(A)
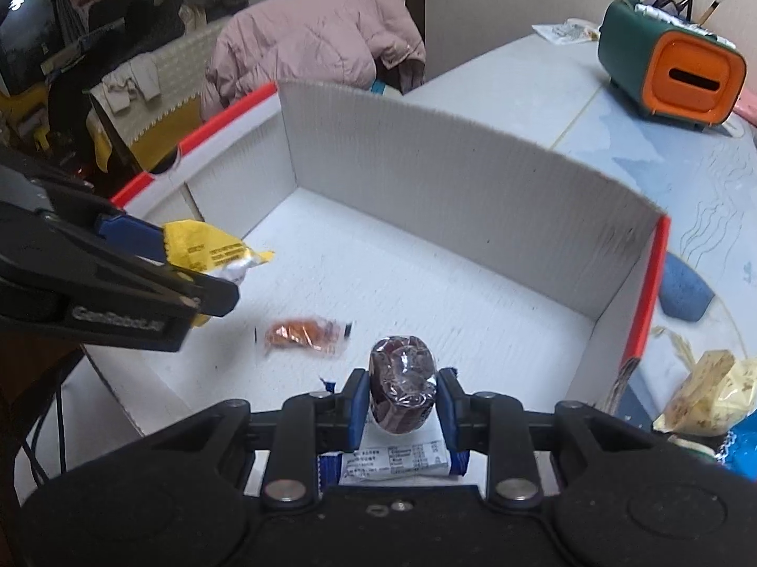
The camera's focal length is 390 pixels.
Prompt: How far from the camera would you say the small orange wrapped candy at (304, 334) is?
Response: approx. 24.2 centimeters

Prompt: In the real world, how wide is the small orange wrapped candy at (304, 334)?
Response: approx. 2.1 centimeters

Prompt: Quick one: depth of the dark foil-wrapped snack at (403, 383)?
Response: approx. 13.7 centimeters

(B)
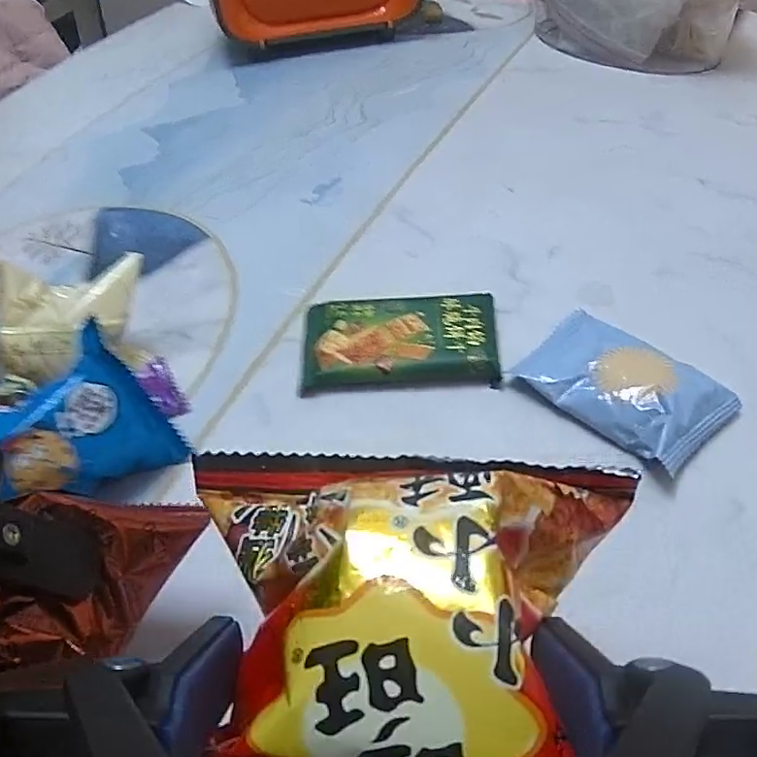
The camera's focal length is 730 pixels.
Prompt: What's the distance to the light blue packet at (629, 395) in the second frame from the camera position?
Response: approx. 27.2 centimeters

